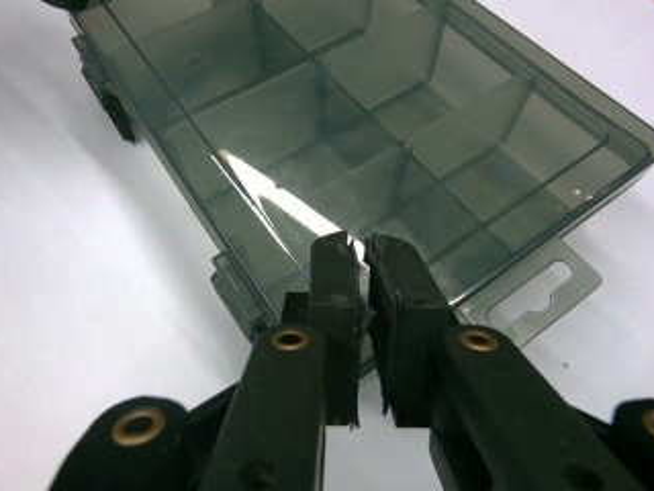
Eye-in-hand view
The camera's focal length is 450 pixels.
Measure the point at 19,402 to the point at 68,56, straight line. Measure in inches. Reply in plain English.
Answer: They're about 6.9 inches apart.
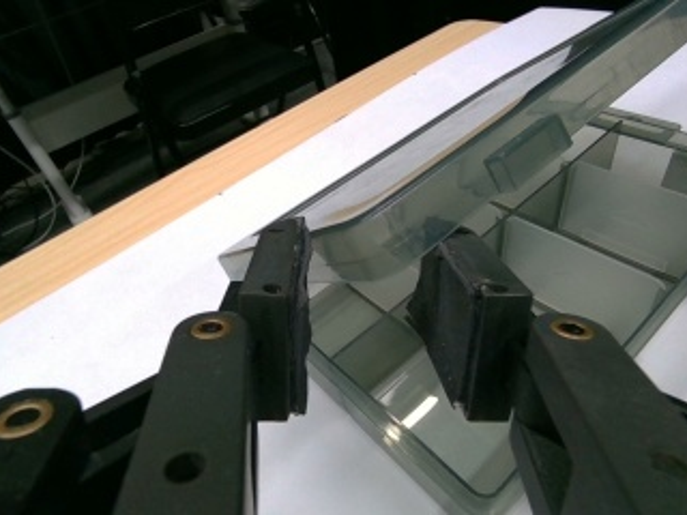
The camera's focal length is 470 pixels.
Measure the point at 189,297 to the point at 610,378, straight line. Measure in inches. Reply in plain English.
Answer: They're about 8.8 inches apart.
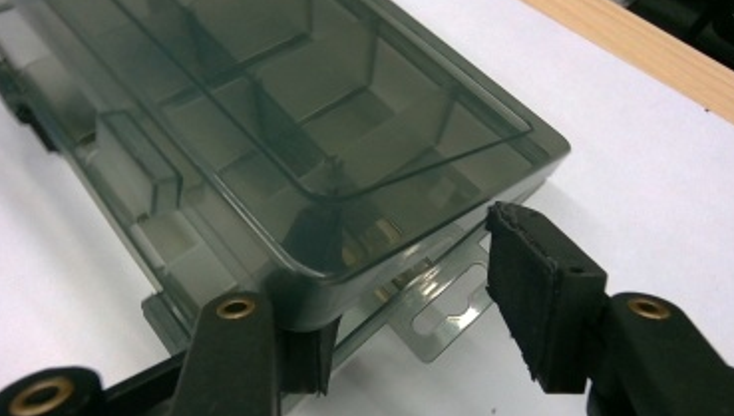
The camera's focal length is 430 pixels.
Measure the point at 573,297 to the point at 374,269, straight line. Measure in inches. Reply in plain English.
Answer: They're about 1.5 inches apart.
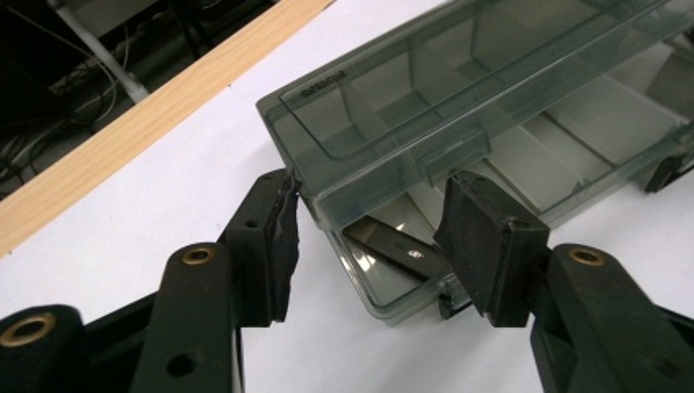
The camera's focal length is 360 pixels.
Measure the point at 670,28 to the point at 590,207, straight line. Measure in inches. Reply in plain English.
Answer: They're about 3.4 inches apart.
